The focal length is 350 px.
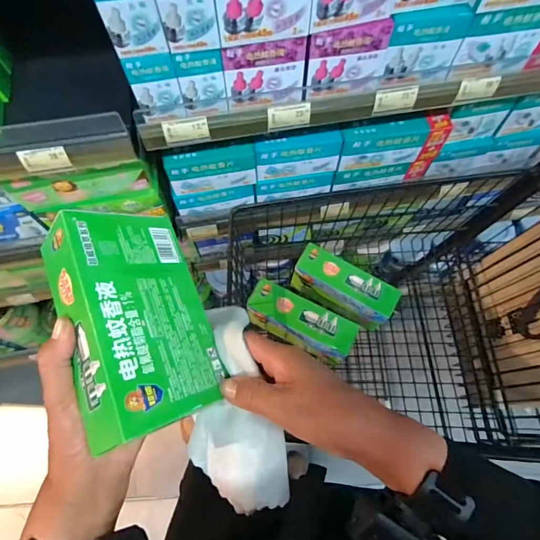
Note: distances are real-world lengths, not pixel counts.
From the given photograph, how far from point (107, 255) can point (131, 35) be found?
0.279 m

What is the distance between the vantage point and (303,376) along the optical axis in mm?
275

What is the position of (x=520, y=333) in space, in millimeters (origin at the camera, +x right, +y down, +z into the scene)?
(474, 120, 670)

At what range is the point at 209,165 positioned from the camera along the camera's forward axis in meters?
0.636

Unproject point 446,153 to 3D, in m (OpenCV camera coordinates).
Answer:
(0.364, -0.242, 0.733)

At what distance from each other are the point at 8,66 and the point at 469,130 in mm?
821

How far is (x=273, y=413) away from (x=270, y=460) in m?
0.077

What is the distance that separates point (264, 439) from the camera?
31.2 centimetres

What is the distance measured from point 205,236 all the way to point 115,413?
1.870ft

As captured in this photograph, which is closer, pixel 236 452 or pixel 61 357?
pixel 61 357

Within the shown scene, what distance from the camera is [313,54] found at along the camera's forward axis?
0.478 m

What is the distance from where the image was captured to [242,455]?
0.308m

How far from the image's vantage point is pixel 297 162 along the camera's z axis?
676 millimetres

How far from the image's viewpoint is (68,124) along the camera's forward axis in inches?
19.62

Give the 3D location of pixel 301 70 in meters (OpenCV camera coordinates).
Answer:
(0.044, -0.277, 0.493)

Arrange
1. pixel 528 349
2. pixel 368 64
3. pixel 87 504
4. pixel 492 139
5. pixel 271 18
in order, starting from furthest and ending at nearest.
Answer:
pixel 492 139 > pixel 528 349 > pixel 368 64 > pixel 271 18 > pixel 87 504

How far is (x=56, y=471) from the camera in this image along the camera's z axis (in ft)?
0.901

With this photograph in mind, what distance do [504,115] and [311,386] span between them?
72.0 centimetres

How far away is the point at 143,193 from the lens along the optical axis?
2.198 ft

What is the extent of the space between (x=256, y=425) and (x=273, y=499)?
0.074m

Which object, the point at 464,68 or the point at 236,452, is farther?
the point at 464,68

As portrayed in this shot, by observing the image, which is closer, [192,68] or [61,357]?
[61,357]

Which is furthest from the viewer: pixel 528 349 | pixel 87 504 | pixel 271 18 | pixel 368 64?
pixel 528 349
